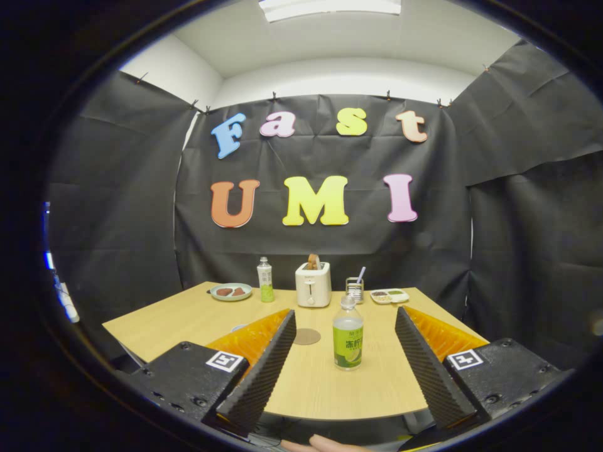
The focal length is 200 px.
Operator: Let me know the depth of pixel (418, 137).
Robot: That's 38.6 in.
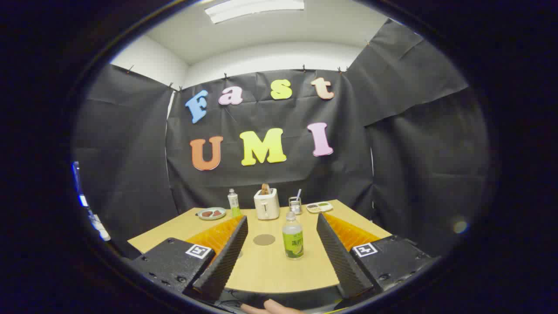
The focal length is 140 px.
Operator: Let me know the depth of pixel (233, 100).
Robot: That's 43.5 in.
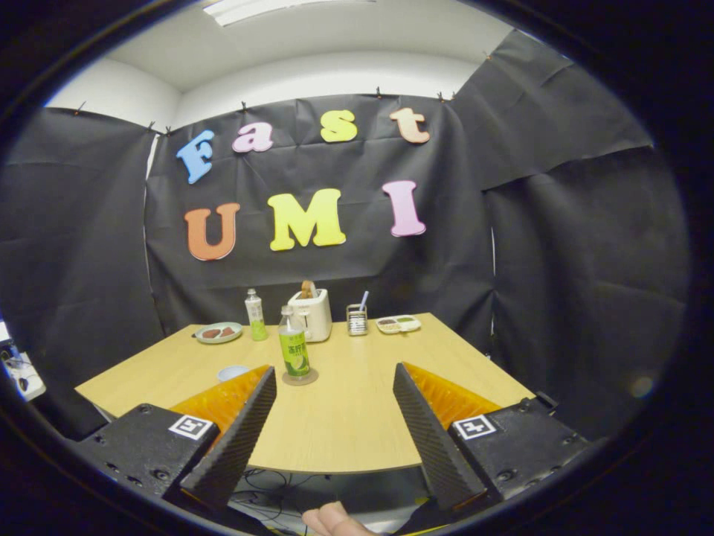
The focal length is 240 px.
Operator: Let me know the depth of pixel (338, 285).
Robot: That's 42.0 in.
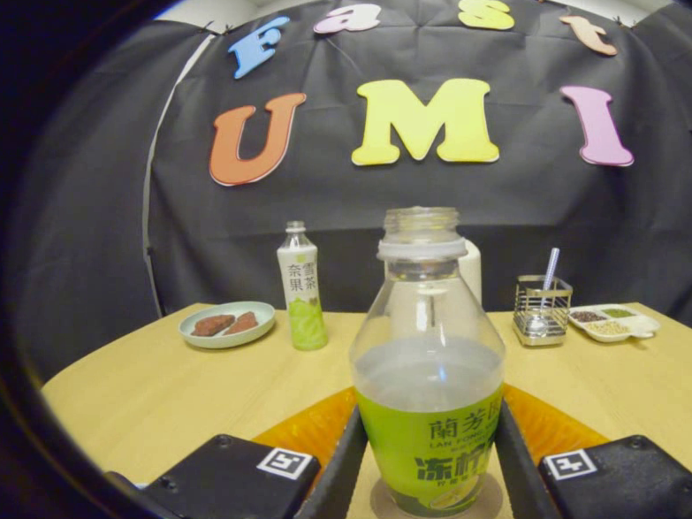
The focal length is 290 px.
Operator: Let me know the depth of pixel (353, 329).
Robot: That's 20.7 in.
